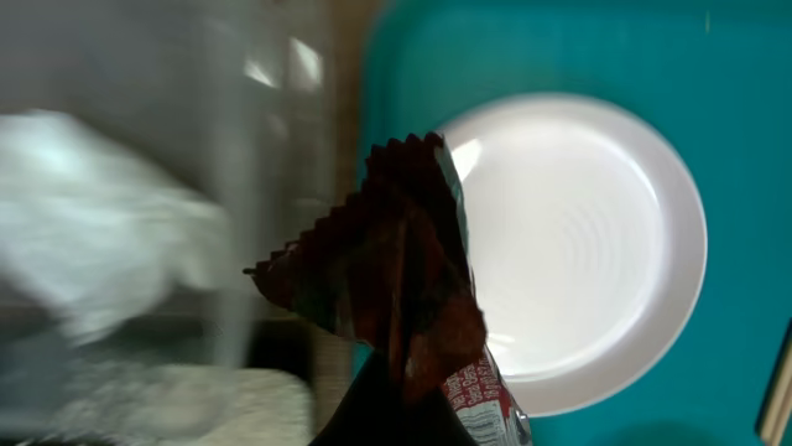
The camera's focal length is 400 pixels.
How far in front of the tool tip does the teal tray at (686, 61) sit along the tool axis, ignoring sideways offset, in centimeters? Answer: Roughly 16.3 centimeters.
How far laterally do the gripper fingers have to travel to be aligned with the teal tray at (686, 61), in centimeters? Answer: Looks like 15.7 centimeters to the right.
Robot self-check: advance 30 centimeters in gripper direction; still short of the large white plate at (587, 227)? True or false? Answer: false
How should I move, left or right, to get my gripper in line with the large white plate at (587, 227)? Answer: Right!
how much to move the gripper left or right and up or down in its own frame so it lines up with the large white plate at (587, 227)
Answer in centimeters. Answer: Shift 11.1 centimeters to the right and 3.2 centimeters down.
